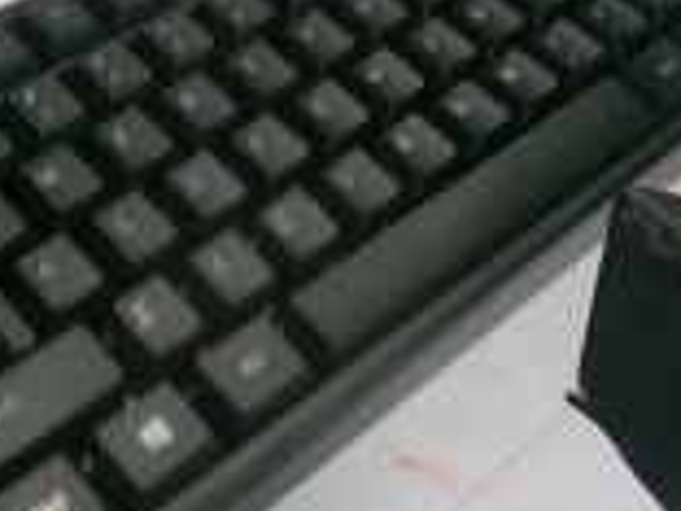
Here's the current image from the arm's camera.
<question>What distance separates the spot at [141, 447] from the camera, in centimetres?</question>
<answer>16.4 cm</answer>
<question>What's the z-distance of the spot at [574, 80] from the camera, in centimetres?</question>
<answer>24.7 cm</answer>
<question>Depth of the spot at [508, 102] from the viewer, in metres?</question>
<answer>0.238 m</answer>
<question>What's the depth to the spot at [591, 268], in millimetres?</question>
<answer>236 mm</answer>
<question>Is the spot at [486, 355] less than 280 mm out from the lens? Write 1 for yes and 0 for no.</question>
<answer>1</answer>
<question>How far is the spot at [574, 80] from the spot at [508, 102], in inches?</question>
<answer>0.8 in</answer>
